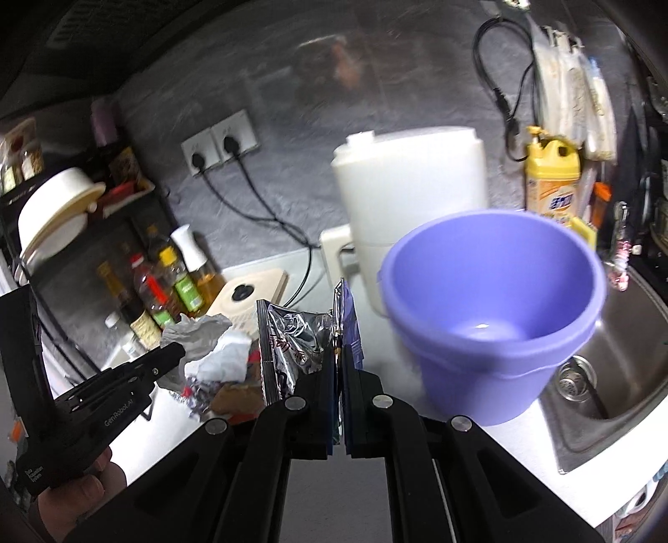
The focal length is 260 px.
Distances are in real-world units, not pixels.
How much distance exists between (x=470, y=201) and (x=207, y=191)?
1.718ft

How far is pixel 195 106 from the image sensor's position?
0.39 meters

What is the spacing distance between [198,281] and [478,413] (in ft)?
2.00

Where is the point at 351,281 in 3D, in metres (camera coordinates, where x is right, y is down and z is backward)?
(0.035, -0.010, -0.511)

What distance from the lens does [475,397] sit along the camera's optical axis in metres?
0.17

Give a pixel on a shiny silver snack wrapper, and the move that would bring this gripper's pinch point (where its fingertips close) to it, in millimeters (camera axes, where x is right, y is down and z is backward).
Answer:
(292, 338), offset (-24, -8, -8)

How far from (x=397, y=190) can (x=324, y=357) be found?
21.4 cm

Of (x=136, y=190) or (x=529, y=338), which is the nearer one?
(x=529, y=338)

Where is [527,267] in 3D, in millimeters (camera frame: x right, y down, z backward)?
(213, -21, -224)

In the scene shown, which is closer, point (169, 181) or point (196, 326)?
point (196, 326)

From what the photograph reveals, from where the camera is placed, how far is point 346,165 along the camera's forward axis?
26.6 centimetres

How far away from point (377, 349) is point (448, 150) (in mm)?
274

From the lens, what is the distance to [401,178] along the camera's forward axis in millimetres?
251

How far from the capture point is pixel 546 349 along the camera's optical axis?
0.10m

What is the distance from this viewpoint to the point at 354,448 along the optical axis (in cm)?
6.5

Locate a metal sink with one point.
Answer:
[605, 363]

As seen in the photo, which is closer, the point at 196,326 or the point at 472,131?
the point at 196,326

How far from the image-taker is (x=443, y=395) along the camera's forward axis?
20.5cm

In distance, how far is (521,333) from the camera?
0.26 metres
